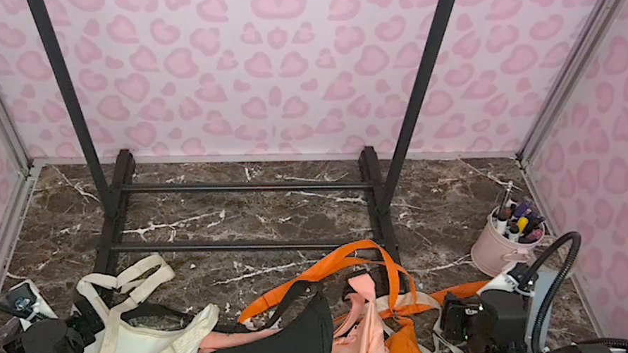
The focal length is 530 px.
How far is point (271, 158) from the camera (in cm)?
124.2
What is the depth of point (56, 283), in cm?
102.6
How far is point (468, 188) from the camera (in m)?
1.177
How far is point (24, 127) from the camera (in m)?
1.202
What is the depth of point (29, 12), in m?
0.731
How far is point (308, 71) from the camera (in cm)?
109.7
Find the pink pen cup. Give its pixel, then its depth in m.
(512, 233), 0.930 m
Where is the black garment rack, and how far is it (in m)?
(116, 167), 1.201 m
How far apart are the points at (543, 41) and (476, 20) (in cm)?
15.2
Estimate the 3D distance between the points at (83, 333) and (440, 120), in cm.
87.3
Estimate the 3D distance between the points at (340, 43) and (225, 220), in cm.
42.9
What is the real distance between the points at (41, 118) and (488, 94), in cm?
98.3
